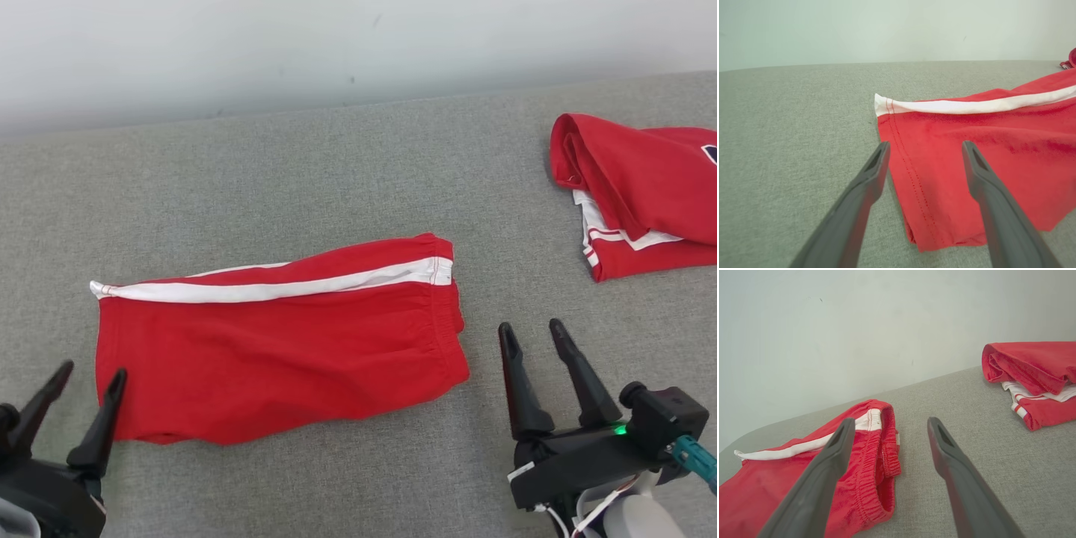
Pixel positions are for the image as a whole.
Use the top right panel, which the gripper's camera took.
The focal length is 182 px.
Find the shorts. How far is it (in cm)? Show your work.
Position in the image: (1001, 149)
Edge pixels: (1014, 88), (1046, 230)
Size in pixels = √((1046 − 1014)² + (230 − 88)²) = 146 px
Real size ≈ 14.6 cm
Distance from the camera = focal length × real size ÷ size in pixels = 182 × 14.6 ÷ 146 = 18.2 cm
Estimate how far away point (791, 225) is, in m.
0.119
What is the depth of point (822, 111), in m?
0.197
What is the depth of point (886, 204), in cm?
13.6
